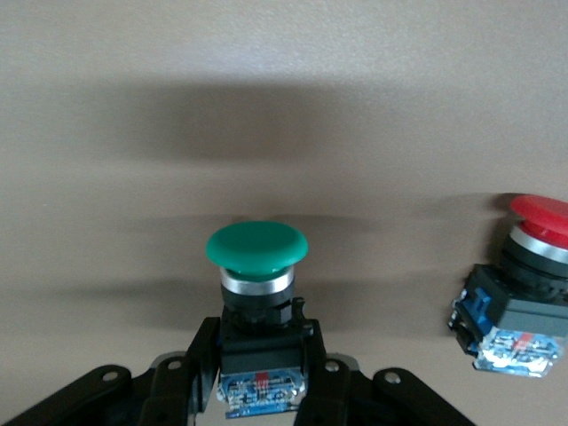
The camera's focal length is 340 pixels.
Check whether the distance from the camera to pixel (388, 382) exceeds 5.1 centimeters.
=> yep
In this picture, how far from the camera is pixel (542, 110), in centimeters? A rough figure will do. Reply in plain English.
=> Looking through the camera, pixel (542, 110) is about 14 centimeters away.
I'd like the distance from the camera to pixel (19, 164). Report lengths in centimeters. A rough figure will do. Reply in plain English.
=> The z-distance from the camera to pixel (19, 164) is 15 centimeters.
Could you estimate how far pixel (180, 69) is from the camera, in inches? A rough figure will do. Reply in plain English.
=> From where the picture was taken, pixel (180, 69) is about 5 inches away.
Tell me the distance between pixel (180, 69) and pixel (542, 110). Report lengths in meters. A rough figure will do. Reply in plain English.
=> The straight-line distance between pixel (180, 69) and pixel (542, 110) is 0.15 meters.
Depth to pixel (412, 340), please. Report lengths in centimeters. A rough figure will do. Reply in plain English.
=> The depth of pixel (412, 340) is 19 centimeters.
